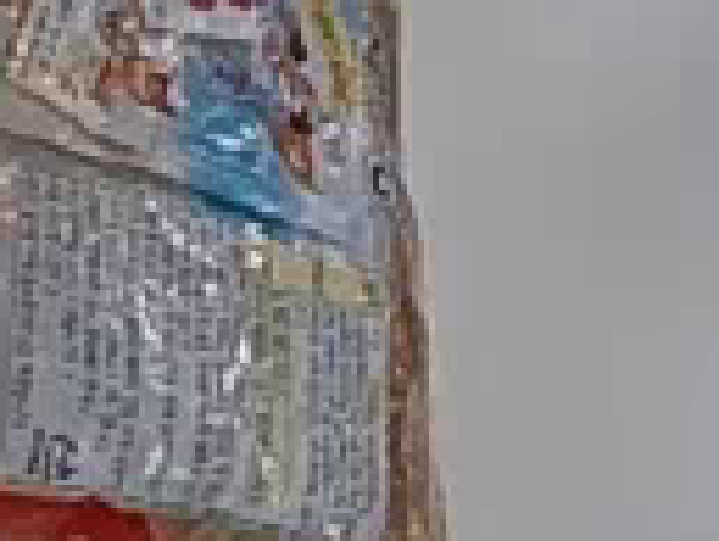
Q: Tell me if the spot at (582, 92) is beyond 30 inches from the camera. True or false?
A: false
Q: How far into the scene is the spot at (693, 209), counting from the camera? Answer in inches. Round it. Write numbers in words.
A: eighteen inches
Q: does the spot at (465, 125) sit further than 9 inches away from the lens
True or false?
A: true
